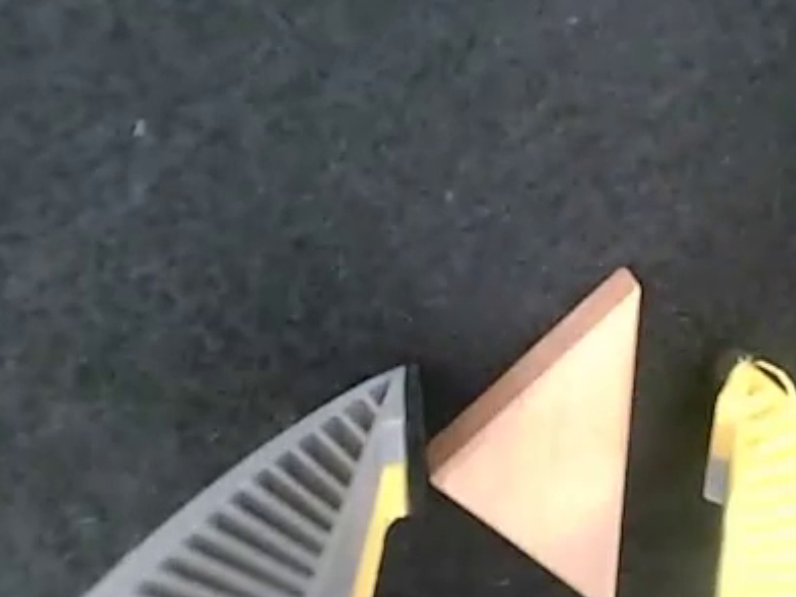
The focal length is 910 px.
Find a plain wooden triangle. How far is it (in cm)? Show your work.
Position in the image: (545, 449)
Endpoints: (447, 427), (627, 442)
Size in pixels = √((627 − 447)² + (442 − 427)²) = 181 px
Physical size ≈ 2.6 cm
Distance = focal length × physical size / size in pixels = 910 × 2.6 / 181 = 13.1 cm
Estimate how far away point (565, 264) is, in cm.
12.7
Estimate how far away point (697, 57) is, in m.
0.121
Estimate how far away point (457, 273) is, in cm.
12.5
